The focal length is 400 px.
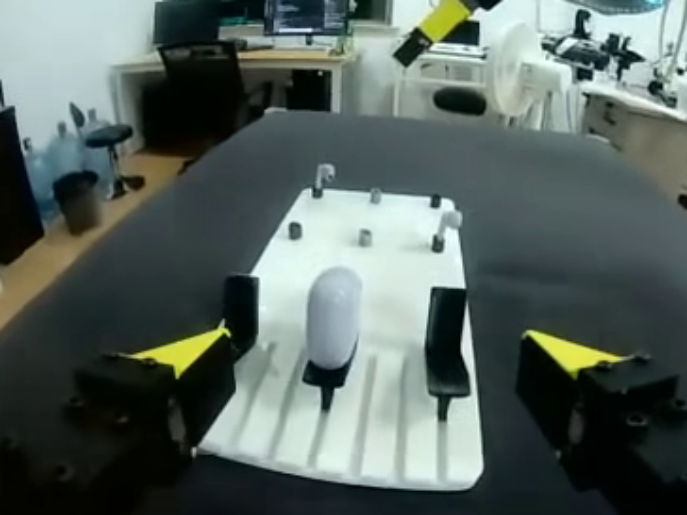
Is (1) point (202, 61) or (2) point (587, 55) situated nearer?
(2) point (587, 55)

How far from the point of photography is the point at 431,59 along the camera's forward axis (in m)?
1.963

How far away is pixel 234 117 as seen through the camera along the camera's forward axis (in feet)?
6.026

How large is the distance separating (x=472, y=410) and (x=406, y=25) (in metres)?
2.808

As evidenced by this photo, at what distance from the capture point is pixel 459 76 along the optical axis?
1.986 m

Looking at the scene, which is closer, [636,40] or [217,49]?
[217,49]

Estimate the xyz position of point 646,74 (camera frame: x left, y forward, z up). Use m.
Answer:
(-1.894, 1.744, 1.067)

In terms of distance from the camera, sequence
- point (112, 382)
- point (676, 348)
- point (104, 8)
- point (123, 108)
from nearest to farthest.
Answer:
point (112, 382) < point (676, 348) < point (104, 8) < point (123, 108)

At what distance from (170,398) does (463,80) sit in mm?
2269

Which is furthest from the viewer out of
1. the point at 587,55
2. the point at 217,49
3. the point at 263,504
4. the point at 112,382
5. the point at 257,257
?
the point at 217,49

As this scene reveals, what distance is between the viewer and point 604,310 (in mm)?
252

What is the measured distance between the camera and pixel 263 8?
2645mm

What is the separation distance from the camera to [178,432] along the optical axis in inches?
3.07

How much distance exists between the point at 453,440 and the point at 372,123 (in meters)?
0.588

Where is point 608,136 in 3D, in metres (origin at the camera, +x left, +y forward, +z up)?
(-1.104, 1.330, 0.466)

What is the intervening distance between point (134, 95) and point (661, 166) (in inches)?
128.56

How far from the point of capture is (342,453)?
0.173 m

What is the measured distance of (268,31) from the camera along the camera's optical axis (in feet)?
7.275

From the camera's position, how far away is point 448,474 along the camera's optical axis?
160mm

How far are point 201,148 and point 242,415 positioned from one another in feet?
9.442

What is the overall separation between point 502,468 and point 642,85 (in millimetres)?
2311

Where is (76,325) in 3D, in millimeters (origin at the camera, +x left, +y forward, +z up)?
(195, 241, -58)

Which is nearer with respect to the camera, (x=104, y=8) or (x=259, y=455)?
(x=259, y=455)
